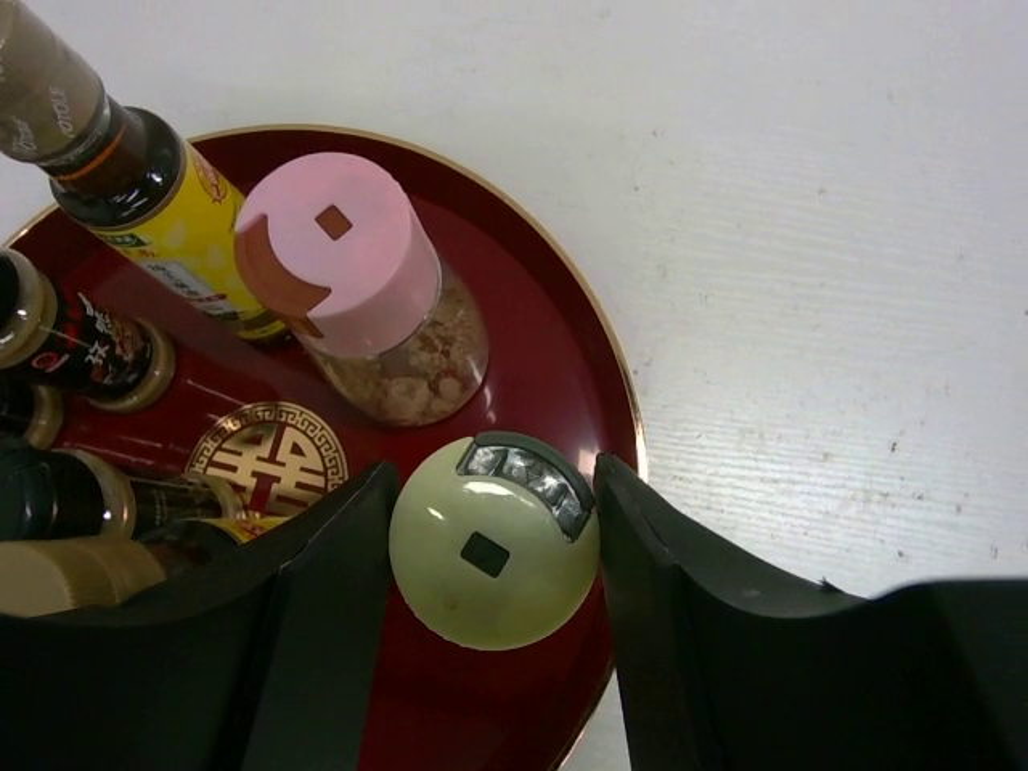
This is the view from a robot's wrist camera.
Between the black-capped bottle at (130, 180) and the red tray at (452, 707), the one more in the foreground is the black-capped bottle.
